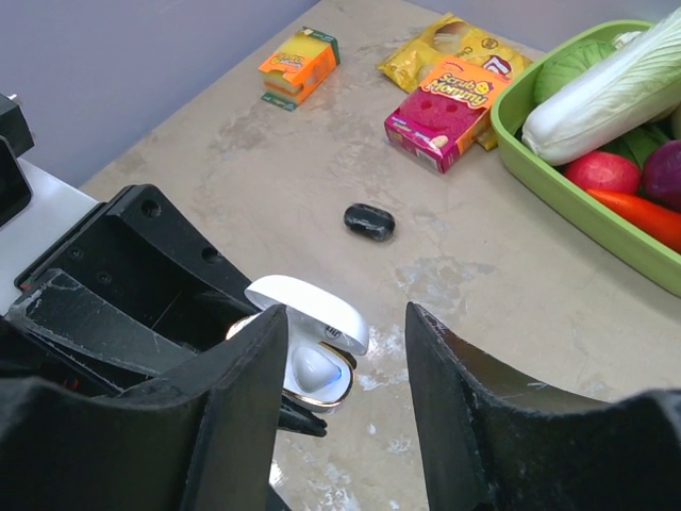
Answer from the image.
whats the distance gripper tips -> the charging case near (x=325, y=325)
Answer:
about 1.2 centimetres
